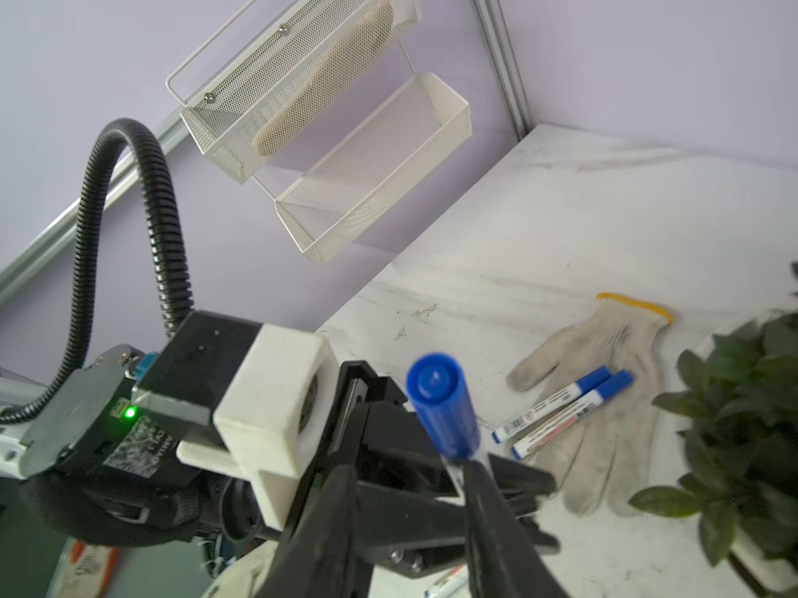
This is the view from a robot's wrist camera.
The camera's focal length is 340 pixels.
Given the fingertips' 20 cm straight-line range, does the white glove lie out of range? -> Yep.
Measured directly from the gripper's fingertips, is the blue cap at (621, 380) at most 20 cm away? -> Nope.
